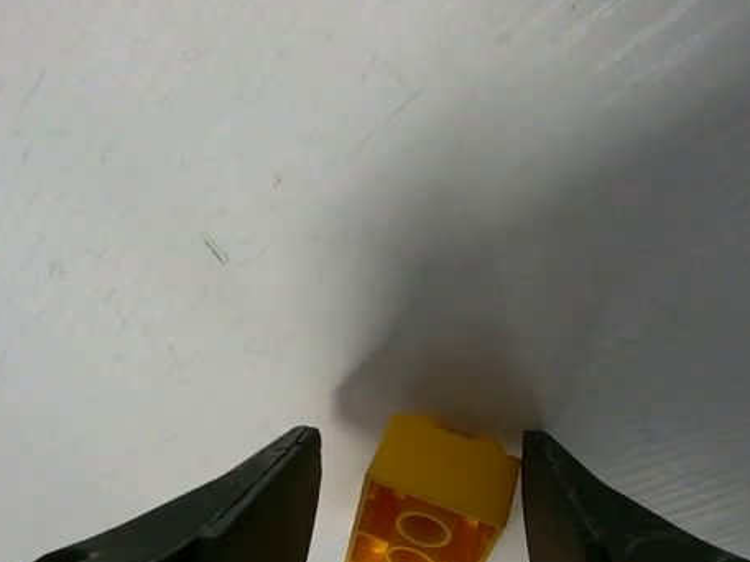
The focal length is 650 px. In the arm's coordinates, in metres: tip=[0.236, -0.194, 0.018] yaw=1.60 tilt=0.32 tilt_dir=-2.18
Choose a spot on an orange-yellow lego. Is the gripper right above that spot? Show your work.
Orange-yellow lego: at (438, 490)
Going straight down, the gripper lands at: (418, 442)
Offset right in the image ~ 0.008 m
Offset up in the image ~ 0.002 m
Image right, in the arm's axes = (cos(yaw), sin(yaw)) = (cos(1.60), sin(1.60)) = (-0.029, 1.000)
Image up, in the arm's axes = (-sin(yaw), cos(yaw)) = (-1.000, -0.029)
Move = offset right * image right + offset up * image up = 0.008 * (-0.029, 1.000) + 0.002 * (-1.000, -0.029) = (-0.002, 0.008) m
Target = tip + move = (0.236, -0.194) + (-0.002, 0.008) = (0.234, -0.186) m
Distance to move = sqrt((-0.002)**2 + 0.008**2) = 0.008 m
Lined up (within 0.02 m)? 0.008 < 0.02, so yes
